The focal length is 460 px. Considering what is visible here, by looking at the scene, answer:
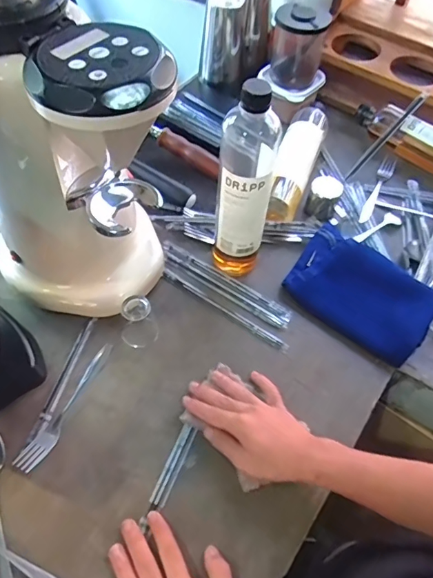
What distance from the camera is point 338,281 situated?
0.625 meters

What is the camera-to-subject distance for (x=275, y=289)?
65.0 centimetres

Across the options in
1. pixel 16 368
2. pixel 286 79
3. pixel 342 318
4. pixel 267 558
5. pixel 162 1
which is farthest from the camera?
pixel 162 1

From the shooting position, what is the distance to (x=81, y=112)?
338 millimetres

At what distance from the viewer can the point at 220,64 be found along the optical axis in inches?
34.65

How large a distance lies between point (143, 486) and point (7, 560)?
0.145m

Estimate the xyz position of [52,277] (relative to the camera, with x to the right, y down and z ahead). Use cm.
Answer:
(-20.8, -1.4, 58.2)

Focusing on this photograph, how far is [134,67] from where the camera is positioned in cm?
34.2

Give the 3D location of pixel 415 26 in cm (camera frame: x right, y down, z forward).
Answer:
(37.6, -49.6, 87.1)

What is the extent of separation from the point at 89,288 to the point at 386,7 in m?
0.779

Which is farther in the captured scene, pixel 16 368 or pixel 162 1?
pixel 162 1

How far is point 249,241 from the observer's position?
0.603 meters

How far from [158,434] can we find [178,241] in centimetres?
28.4

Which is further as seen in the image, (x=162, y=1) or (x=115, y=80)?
(x=162, y=1)

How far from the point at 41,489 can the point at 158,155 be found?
21.55 inches

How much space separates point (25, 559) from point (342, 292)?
473 millimetres

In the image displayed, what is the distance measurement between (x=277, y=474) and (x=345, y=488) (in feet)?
0.224

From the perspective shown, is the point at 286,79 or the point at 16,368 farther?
the point at 286,79

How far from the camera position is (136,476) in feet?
1.668

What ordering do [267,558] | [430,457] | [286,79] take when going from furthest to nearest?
[286,79], [430,457], [267,558]

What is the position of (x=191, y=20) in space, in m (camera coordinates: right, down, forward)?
(-0.062, -0.663, 1.137)

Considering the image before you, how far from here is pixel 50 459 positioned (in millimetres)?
508

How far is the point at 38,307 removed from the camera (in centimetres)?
61.1
